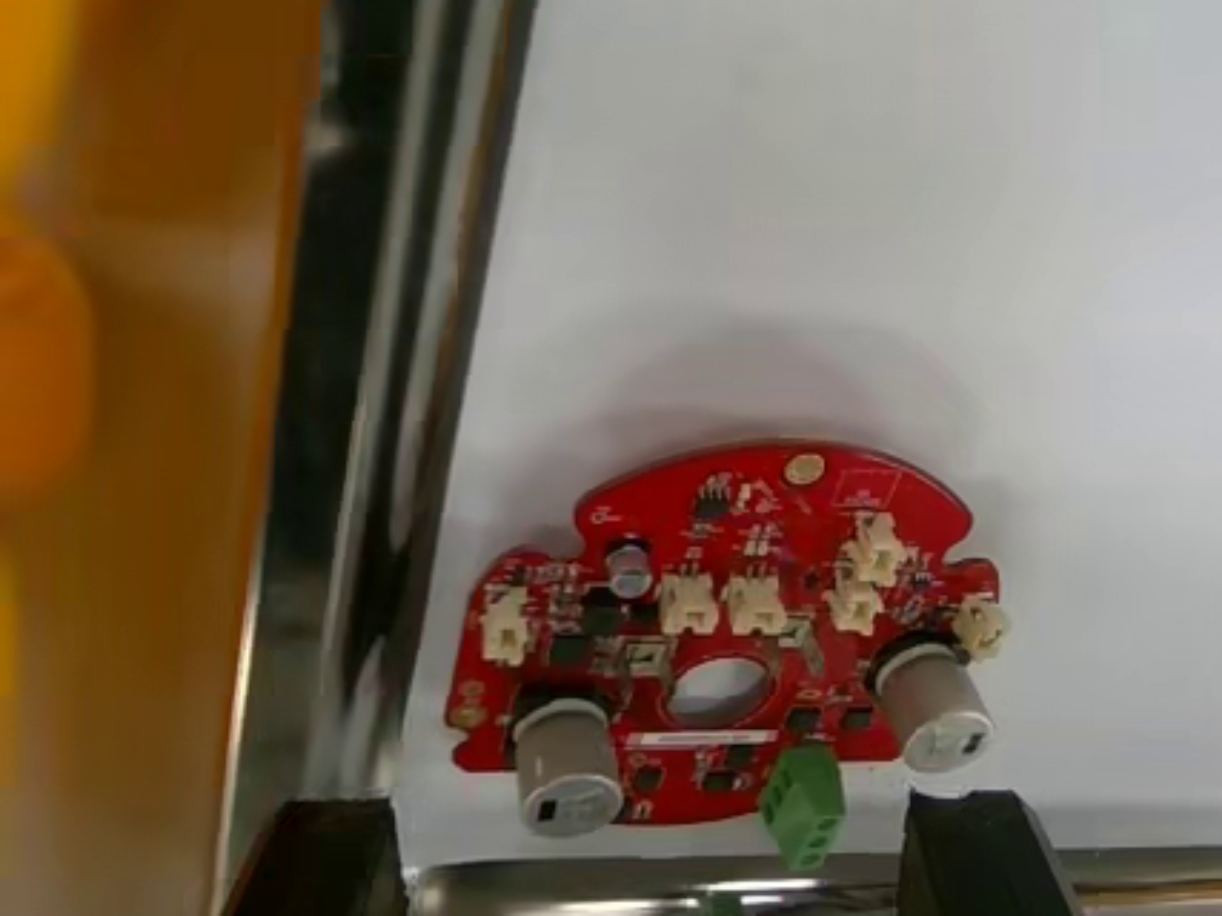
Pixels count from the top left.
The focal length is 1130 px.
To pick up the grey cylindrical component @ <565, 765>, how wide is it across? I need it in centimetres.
1.5 centimeters
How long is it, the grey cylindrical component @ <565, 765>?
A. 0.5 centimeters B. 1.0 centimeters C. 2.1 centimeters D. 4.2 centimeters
C
